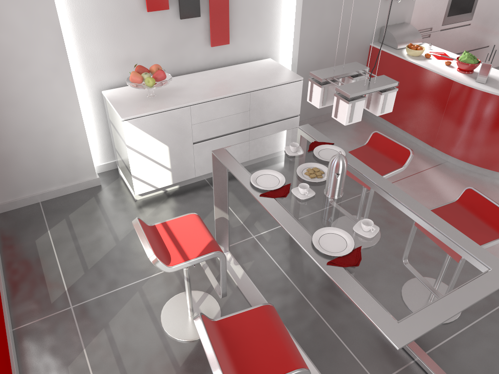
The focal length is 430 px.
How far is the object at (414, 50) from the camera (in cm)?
477.3
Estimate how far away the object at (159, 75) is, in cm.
373.1
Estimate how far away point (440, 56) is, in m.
4.767
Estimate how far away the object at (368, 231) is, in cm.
227.5
